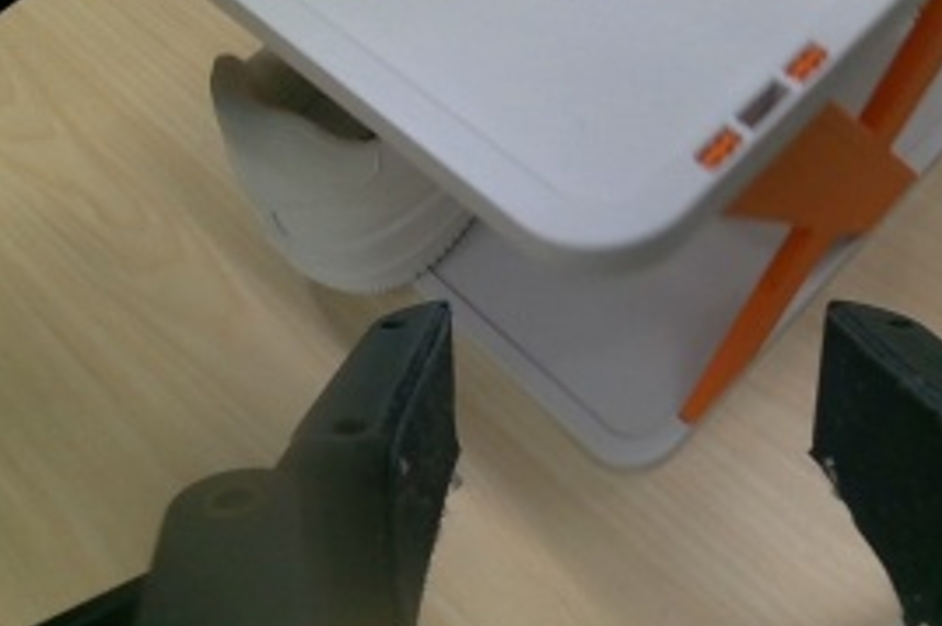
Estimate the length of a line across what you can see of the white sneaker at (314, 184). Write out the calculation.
Physical span ≈ 9.7 cm
Edges: (215, 106), (421, 269)
Span in pixels = sqrt((421 - 215)^2 + (269 - 106)^2) = 263 px
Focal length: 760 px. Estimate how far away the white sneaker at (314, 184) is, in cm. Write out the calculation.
Distance from the camera = focal length * physical span / span in pixels = 760 * 9.7 / 263 = 28.0 cm
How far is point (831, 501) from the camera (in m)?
0.28
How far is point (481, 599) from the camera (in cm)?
27.5
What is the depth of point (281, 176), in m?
0.27
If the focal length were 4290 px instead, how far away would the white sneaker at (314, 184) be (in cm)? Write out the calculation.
Distance from the camera = focal length * physical span / span in pixels = 4290 * 9.7 / 263 = 158.2 cm
